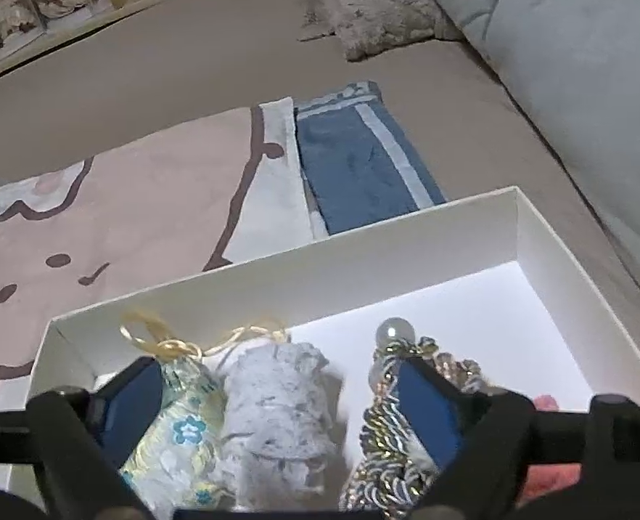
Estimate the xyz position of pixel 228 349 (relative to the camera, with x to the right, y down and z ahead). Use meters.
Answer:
(-0.050, 0.050, 0.293)

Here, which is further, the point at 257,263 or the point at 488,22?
the point at 488,22

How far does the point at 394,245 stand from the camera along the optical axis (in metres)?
0.279

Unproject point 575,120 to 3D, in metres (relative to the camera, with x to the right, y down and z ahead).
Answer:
(0.170, -0.090, 0.320)

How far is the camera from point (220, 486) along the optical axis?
8.61 inches

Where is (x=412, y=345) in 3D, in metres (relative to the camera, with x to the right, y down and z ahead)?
(0.040, 0.037, 0.231)

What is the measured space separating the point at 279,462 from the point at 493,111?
1.176 feet

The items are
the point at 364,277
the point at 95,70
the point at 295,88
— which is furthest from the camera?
the point at 95,70

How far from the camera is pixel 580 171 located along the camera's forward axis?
32.4 cm

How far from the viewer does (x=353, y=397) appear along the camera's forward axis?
25.6 centimetres

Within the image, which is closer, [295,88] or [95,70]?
[295,88]

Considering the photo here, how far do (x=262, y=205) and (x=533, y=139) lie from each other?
0.720 ft

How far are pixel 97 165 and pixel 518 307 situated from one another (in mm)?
394

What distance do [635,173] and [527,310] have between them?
0.106m

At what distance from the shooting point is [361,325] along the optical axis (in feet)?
0.941

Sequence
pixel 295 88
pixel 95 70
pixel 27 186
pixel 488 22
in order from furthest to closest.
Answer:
pixel 95 70 → pixel 295 88 → pixel 27 186 → pixel 488 22

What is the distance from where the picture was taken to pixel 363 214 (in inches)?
13.72

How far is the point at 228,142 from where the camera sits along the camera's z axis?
439 mm

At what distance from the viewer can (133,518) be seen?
5.5 cm

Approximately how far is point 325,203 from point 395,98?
7.62 inches

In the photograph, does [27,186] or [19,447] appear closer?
[19,447]

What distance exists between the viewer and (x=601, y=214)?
12.13 inches

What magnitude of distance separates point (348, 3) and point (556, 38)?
30.4 centimetres
